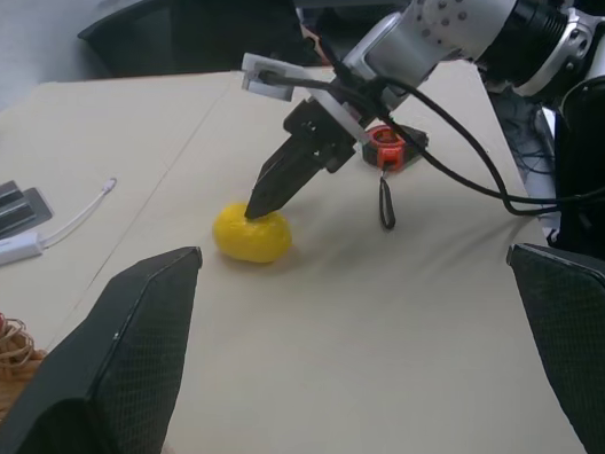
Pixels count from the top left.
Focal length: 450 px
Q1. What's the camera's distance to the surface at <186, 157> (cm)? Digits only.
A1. 57.6

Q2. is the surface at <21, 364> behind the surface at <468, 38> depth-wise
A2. no

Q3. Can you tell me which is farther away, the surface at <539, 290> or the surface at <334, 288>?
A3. surface at <334, 288>

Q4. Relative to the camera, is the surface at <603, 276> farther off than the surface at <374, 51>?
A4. no

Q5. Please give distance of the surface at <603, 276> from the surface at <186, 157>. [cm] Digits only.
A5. 55.0

